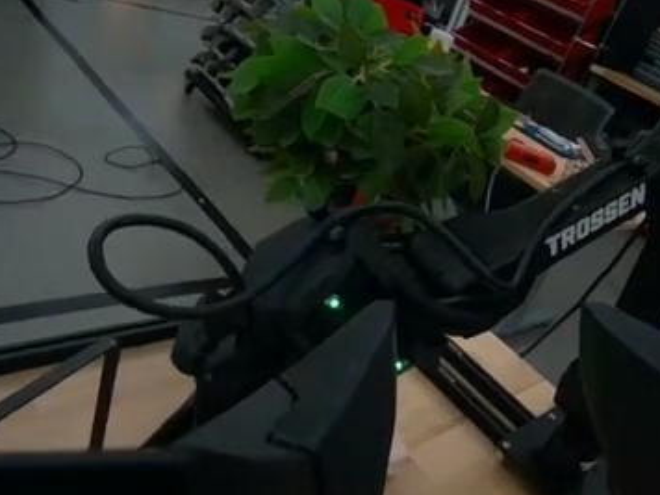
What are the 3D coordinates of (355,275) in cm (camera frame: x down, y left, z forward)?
(1.5, -1.5, 33.5)

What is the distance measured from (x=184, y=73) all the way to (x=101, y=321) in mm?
2624

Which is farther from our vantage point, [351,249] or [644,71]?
[644,71]

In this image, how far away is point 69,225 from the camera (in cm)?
245.3

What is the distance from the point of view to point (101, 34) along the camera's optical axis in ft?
14.21

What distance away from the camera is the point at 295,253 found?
344 mm

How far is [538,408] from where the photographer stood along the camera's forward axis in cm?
79.6

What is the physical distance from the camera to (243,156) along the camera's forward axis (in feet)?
11.54

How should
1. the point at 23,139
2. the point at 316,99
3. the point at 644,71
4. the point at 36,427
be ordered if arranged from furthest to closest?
the point at 644,71
the point at 23,139
the point at 36,427
the point at 316,99

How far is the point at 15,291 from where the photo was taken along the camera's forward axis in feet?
6.82

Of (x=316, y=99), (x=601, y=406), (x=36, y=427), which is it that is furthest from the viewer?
(x=36, y=427)

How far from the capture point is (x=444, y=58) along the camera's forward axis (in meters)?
0.46

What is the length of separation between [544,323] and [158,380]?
8.352 ft

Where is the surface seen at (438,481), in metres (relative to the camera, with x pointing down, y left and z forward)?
(0.257, -0.120, 0.655)

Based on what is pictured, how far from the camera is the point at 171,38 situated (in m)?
4.80

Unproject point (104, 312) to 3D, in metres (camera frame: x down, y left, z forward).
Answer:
(0.209, 0.715, 2.108)

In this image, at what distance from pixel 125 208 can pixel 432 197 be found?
7.764 feet

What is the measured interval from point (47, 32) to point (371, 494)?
453.3 centimetres

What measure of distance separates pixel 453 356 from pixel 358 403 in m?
0.80

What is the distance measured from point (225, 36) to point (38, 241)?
1854 mm

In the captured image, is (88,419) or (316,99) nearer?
(316,99)

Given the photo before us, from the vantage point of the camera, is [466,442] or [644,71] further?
[644,71]

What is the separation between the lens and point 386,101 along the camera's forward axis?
1.375 feet
